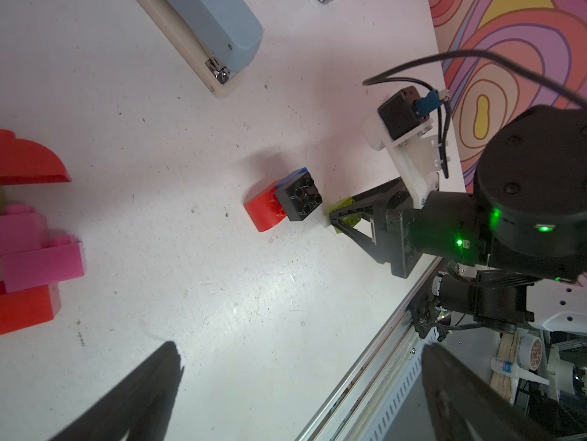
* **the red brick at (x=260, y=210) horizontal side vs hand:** Left
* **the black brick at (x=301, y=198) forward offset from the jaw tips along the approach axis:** 6 in
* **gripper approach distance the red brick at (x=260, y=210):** 6 in
